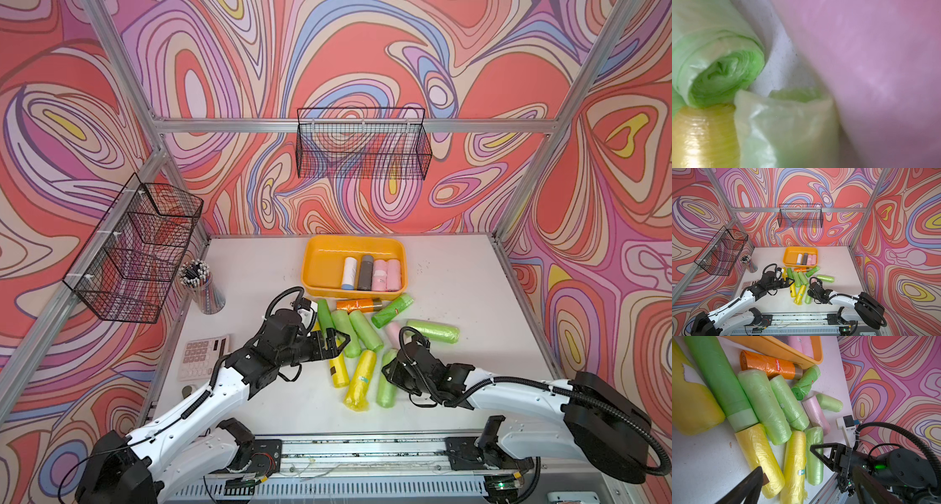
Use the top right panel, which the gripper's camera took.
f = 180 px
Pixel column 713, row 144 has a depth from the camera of 3.9 in.
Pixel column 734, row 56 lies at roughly 3.8 in from the camera.
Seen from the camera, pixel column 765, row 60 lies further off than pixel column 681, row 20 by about 1.1 in.
